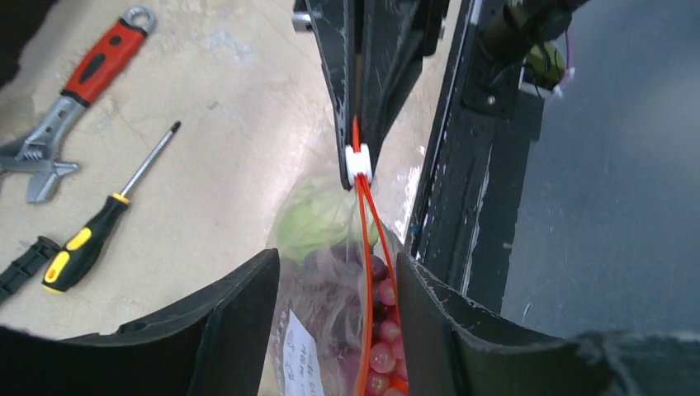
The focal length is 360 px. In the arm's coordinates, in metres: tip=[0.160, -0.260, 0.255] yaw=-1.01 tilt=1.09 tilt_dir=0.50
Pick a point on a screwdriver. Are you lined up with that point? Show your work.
Screwdriver: at (76, 257)
Where the gripper would land if it went straight down: (317, 278)
Gap right in the picture: about -0.224 m
Gap up in the picture: about 0.013 m
Picture right, in the arm's axes = (cos(yaw), sin(yaw)) = (cos(-1.01), sin(-1.01)) = (0.532, -0.847)
Picture up, in the arm's axes = (-sin(yaw), cos(yaw)) = (0.847, 0.532)
Move = gap right * picture right + gap up * picture up = -0.224 * (0.532, -0.847) + 0.013 * (0.847, 0.532) = (-0.108, 0.197) m
New position = tip + move = (0.160, -0.260) + (-0.108, 0.197) = (0.052, -0.063) m
Length of the move = sqrt((-0.108)^2 + 0.197^2) = 0.225 m
Lined up (within 0.02 m)? 0.225 >= 0.02, so no
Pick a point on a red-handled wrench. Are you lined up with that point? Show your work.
Red-handled wrench: at (27, 156)
Where the gripper would land if it went straight down: (317, 278)
Gap right in the picture: about -0.291 m
Gap up in the picture: about 0.112 m
Picture right, in the arm's axes = (cos(yaw), sin(yaw)) = (cos(-1.01), sin(-1.01)) = (0.532, -0.847)
Picture up, in the arm's axes = (-sin(yaw), cos(yaw)) = (0.847, 0.532)
Move = gap right * picture right + gap up * picture up = -0.291 * (0.532, -0.847) + 0.112 * (0.847, 0.532) = (-0.060, 0.306) m
New position = tip + move = (0.160, -0.260) + (-0.060, 0.306) = (0.100, 0.046) m
Length of the move = sqrt((-0.060)^2 + 0.306^2) = 0.312 m
Lined up (within 0.02 m)? 0.312 >= 0.02, so no
